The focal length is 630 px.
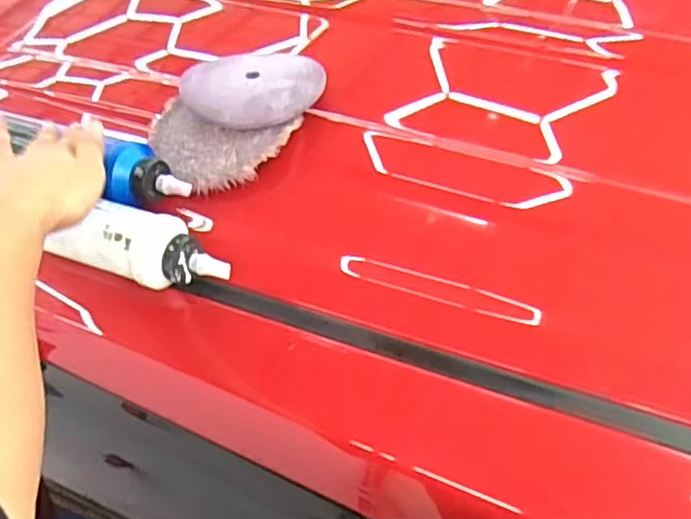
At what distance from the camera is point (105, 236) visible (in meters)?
0.524

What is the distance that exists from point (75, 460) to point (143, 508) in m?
0.104

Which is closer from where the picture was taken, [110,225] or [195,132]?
[110,225]

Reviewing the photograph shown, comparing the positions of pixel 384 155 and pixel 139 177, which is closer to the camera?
pixel 139 177

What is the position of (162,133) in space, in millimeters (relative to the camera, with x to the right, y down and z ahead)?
(-186, -128, 647)

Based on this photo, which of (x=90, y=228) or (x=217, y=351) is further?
(x=217, y=351)

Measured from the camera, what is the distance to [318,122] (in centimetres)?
65.2

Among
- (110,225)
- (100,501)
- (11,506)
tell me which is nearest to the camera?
(11,506)

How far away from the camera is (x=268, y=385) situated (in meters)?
0.651

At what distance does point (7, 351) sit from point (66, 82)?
190.3 cm

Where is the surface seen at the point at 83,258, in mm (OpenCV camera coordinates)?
(-222, -1, 539)

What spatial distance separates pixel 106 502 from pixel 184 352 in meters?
0.292

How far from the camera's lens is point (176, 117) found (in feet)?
2.153

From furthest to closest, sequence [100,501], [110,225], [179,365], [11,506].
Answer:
1. [100,501]
2. [179,365]
3. [110,225]
4. [11,506]

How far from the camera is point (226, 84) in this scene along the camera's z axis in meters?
0.635

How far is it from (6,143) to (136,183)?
4.36 inches

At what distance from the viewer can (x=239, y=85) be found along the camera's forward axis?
0.635 meters

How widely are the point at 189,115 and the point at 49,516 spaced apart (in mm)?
508

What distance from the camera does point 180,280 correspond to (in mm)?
531

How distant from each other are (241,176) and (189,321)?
0.160 meters

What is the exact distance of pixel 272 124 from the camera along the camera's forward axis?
61.3cm

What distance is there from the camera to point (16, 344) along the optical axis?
34.8 cm

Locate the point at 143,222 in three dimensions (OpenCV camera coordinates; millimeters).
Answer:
(-170, -31, 534)
